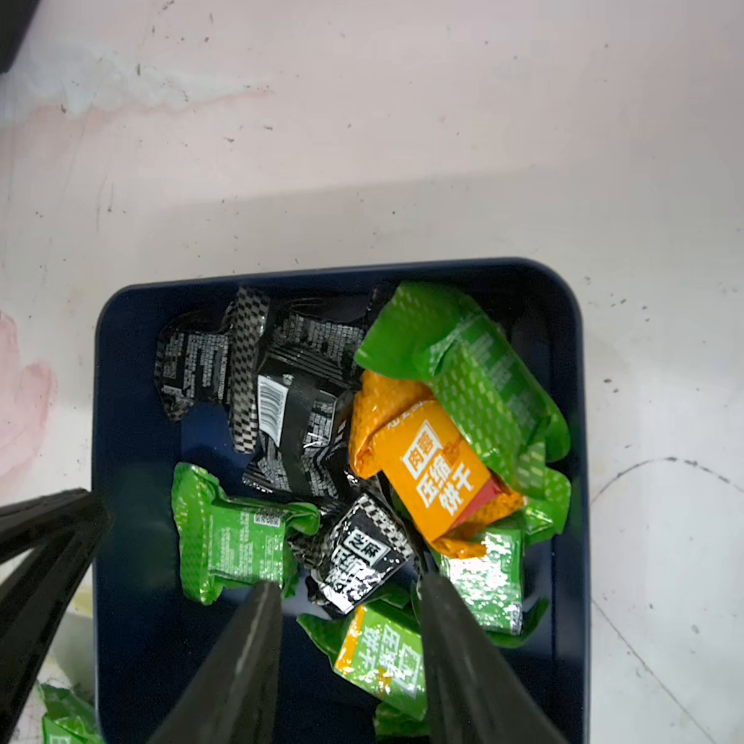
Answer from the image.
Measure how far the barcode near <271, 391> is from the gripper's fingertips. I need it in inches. 3.5 inches
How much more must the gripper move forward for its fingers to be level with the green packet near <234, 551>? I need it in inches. 3.0 inches
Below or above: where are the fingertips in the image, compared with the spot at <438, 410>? below
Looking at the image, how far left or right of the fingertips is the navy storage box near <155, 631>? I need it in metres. 0.095 metres left
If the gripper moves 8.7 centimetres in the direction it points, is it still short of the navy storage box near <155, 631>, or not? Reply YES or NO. NO
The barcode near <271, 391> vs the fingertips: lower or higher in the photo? higher
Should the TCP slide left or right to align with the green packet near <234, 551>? left
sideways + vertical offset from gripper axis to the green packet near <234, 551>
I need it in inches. 2.1 inches left / 2.9 inches down
